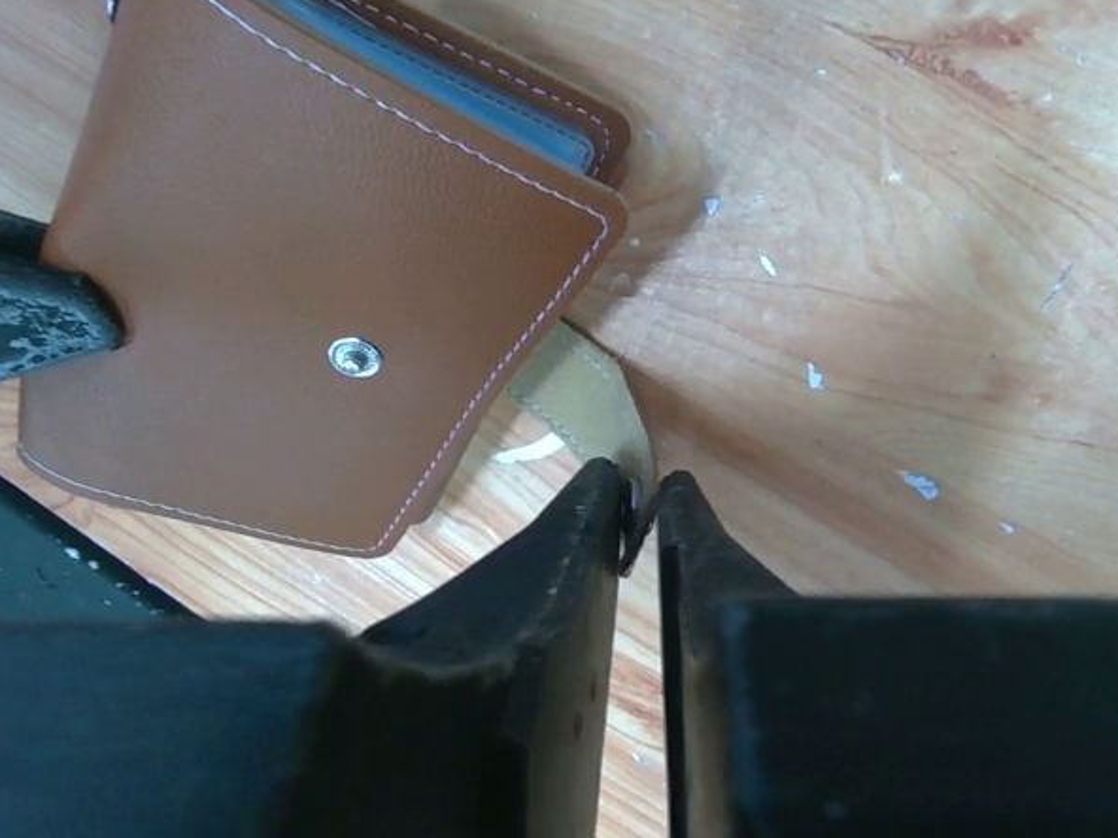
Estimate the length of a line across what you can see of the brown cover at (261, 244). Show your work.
Real size ≈ 7.6 cm
Edge pixels: (67, 185), (545, 332)
Apparent size = sqrt((545 - 67)^2 + (332 - 185)^2) = 500 px
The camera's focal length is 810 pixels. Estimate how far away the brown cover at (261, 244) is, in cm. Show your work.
Depth = focal length * real size / apparent size = 810 * 7.6 / 500 = 12.3 cm
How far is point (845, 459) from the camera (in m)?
0.145
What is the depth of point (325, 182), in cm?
12.0
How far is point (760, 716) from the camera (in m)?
0.031
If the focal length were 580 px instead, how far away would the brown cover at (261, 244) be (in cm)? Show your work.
Depth = focal length * real size / apparent size = 580 * 7.6 / 500 = 8.8 cm
